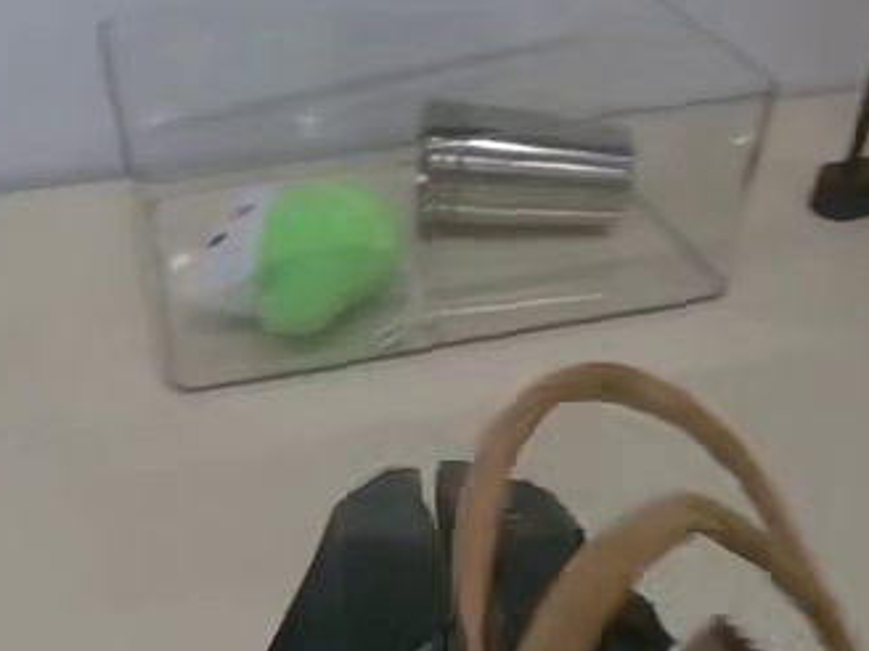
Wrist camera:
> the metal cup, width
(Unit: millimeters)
51 millimeters
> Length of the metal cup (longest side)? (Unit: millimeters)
93 millimeters
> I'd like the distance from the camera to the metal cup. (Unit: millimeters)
458 millimeters
